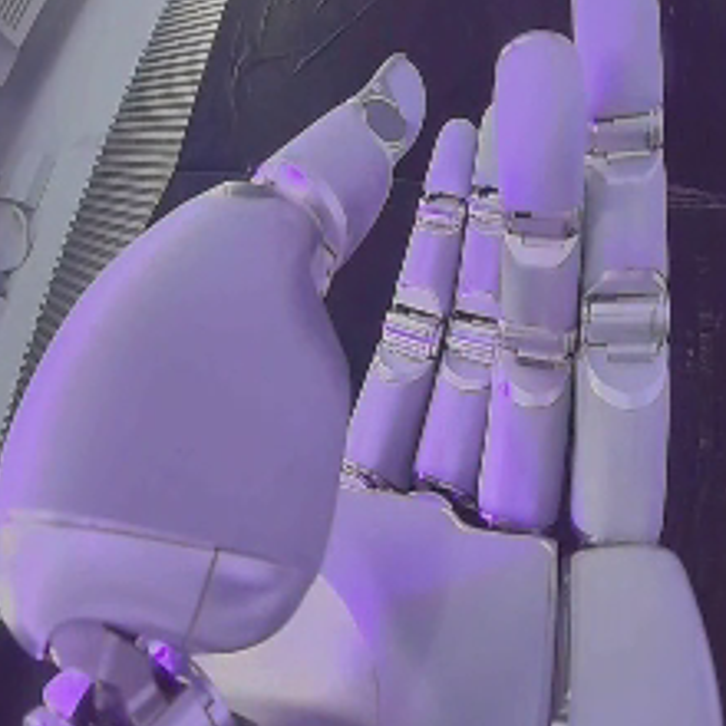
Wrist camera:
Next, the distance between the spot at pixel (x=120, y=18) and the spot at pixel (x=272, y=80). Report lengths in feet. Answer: About 3.6 ft apart.
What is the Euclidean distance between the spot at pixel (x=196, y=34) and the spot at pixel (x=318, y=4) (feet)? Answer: About 1.6 ft.
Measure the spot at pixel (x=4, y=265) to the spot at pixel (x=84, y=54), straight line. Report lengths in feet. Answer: Best guess: 2.7 ft.
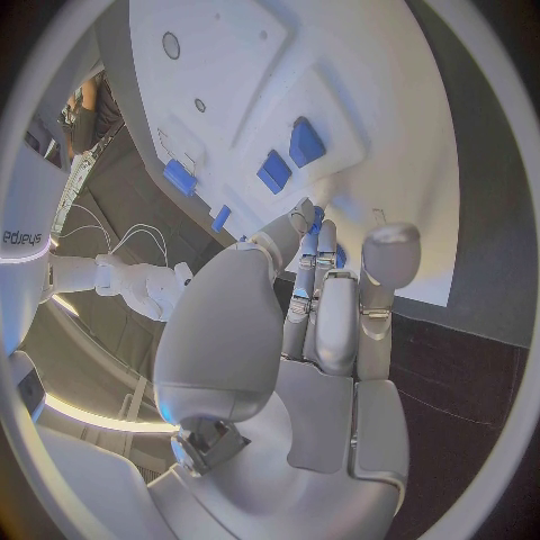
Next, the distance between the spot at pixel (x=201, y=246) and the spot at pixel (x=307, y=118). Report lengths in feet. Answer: About 3.7 ft apart.
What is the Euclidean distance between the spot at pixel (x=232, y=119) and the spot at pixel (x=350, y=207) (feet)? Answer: About 0.4 ft.
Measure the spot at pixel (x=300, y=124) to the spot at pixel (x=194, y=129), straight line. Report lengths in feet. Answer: Best guess: 0.4 ft.
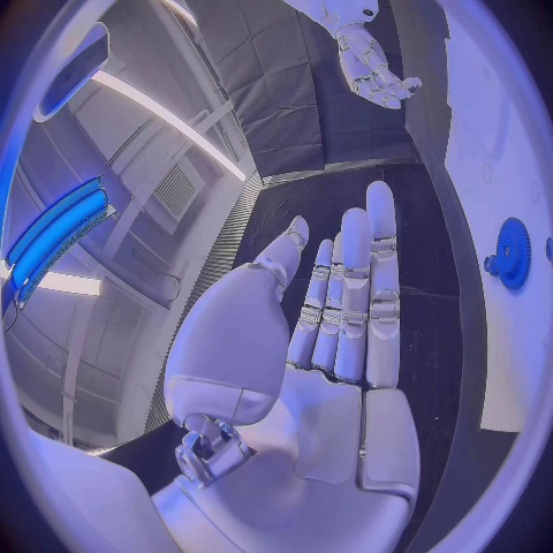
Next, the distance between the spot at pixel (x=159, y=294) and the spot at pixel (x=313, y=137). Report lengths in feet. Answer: About 6.3 ft apart.
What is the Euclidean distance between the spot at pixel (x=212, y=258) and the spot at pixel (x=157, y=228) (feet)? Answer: About 3.0 ft.
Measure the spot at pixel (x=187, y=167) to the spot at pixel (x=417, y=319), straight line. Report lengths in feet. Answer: Best guess: 8.3 ft.
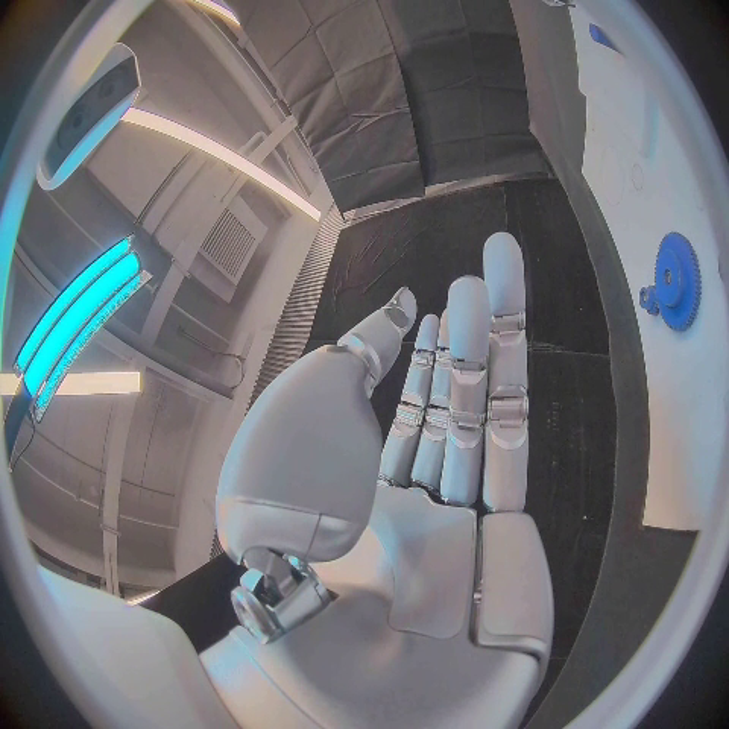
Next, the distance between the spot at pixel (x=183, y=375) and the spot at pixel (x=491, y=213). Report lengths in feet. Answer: About 7.1 ft apart.
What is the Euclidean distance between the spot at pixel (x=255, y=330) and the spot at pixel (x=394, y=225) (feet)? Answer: About 4.3 ft.
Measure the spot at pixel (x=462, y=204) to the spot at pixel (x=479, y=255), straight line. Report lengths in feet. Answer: Best guess: 1.2 ft.
